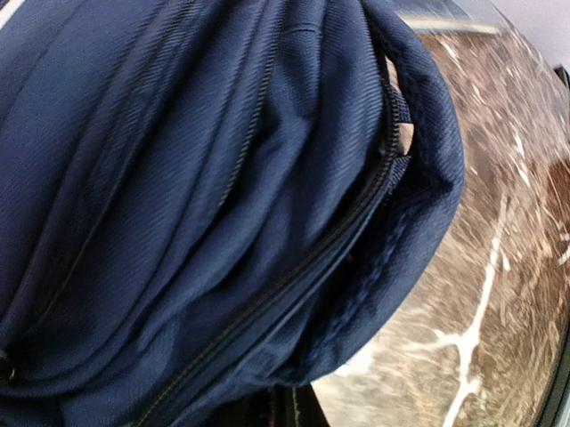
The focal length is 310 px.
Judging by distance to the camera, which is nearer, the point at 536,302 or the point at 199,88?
the point at 199,88

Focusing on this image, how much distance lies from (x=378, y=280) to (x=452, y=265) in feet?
0.260

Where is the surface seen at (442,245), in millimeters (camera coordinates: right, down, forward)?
(82, 16, 137)

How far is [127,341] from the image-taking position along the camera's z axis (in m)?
0.078

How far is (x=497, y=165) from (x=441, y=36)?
4.49 inches

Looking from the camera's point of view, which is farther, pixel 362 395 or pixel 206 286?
pixel 362 395

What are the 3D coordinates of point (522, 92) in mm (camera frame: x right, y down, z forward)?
(233, -116, 209)

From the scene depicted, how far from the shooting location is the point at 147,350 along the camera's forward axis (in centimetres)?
7.9

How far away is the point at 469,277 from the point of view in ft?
0.450

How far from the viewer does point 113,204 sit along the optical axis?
8.2cm

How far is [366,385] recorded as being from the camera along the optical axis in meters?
0.111

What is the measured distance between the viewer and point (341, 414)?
0.106m

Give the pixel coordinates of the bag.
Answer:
(206, 197)

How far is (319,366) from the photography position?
83 mm

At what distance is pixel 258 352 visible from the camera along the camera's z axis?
0.080m

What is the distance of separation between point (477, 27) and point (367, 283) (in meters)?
0.302

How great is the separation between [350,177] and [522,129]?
217 mm

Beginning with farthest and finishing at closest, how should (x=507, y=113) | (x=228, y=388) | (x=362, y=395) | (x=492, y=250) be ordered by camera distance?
(x=507, y=113)
(x=492, y=250)
(x=362, y=395)
(x=228, y=388)
